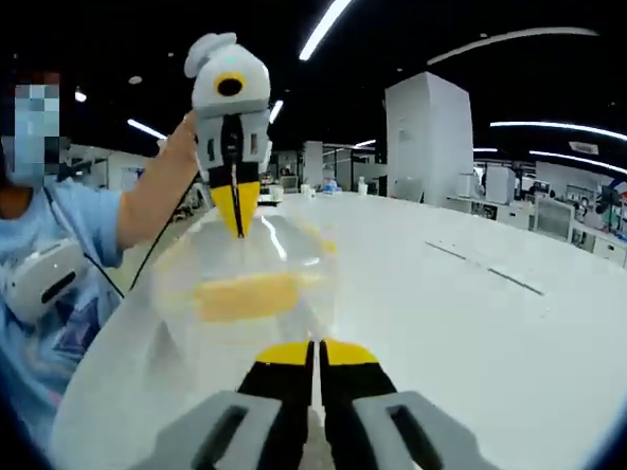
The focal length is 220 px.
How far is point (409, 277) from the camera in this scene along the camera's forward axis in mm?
294

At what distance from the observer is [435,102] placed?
2.417 metres

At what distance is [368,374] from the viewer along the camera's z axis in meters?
0.070

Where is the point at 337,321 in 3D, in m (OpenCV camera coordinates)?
(0.023, 0.085, 0.207)

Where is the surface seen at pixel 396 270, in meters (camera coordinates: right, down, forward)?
(0.127, 0.054, 0.321)

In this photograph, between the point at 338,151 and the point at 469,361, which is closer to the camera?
the point at 469,361

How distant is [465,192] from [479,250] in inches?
97.12

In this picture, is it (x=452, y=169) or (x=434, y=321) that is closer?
(x=434, y=321)

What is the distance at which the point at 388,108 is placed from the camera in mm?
3348

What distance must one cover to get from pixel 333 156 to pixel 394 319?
19.164ft

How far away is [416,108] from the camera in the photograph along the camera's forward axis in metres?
2.674

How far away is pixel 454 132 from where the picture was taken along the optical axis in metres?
2.595

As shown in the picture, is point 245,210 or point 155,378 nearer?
point 155,378

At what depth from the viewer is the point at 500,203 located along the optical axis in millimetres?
1763

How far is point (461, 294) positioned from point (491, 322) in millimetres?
68

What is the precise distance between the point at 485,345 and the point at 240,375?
0.213m

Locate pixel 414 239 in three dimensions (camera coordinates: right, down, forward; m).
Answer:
(0.235, 0.010, 0.483)

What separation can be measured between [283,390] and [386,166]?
422.3 cm

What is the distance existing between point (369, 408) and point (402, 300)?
21.3cm

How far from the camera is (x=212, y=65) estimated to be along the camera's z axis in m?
0.143

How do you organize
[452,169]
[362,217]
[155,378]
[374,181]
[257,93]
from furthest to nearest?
[374,181] > [452,169] > [362,217] > [257,93] > [155,378]

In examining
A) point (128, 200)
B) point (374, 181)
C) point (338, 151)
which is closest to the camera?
point (128, 200)

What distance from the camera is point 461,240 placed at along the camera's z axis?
1.519ft
